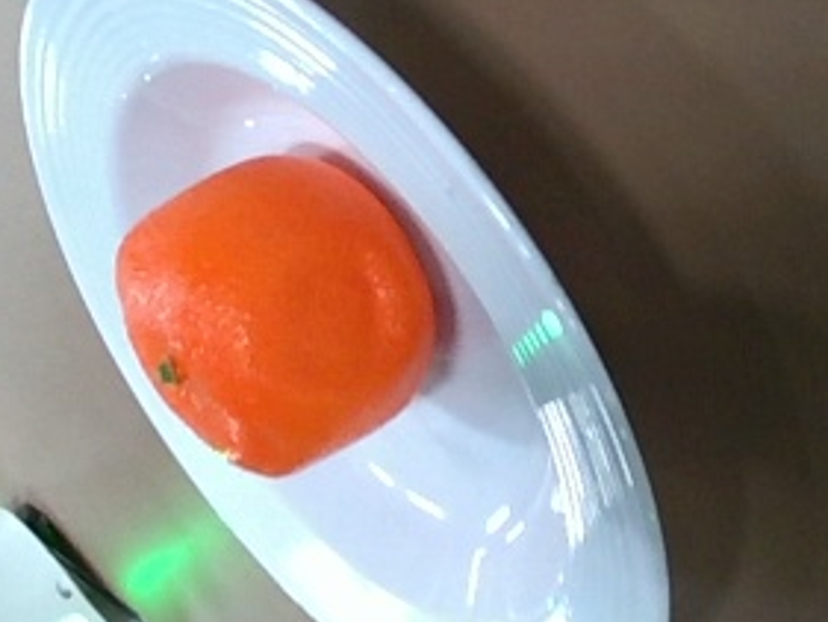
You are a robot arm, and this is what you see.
Give your best guess for how wide the orange is.
A. 66 millimeters
B. 123 millimeters
C. 35 millimeters
D. 19 millimeters
A
Do you think the plate or the orange is closer to the camera?
A. the orange
B. the plate
A
